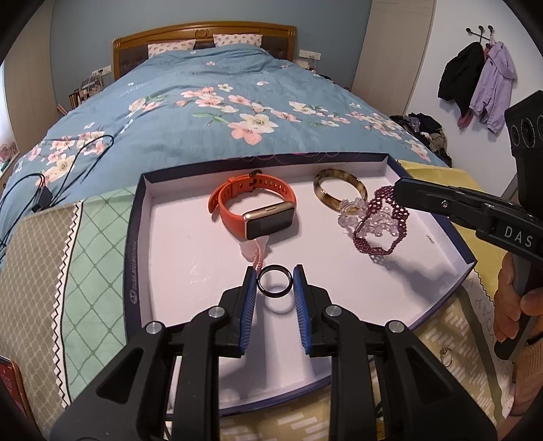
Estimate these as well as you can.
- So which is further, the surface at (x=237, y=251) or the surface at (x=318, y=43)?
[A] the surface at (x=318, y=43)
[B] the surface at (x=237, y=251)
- A
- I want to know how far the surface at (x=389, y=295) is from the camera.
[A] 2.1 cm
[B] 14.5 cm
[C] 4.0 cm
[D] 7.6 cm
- B
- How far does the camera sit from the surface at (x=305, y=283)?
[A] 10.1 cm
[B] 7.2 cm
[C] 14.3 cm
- A
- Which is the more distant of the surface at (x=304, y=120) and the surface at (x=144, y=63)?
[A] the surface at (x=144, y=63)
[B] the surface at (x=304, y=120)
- A
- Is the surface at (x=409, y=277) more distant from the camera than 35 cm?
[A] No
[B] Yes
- A
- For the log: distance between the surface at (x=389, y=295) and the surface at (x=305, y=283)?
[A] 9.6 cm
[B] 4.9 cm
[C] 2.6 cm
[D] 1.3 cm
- A
